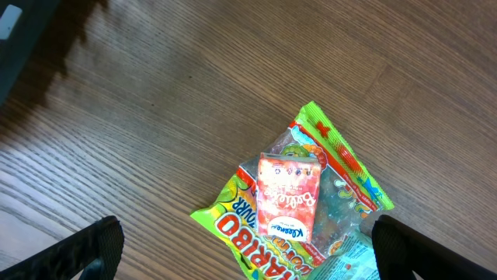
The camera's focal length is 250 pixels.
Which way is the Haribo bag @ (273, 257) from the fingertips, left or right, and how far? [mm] 25 to the right
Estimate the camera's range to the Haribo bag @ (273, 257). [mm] 249
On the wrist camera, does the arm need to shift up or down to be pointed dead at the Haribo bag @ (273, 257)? down
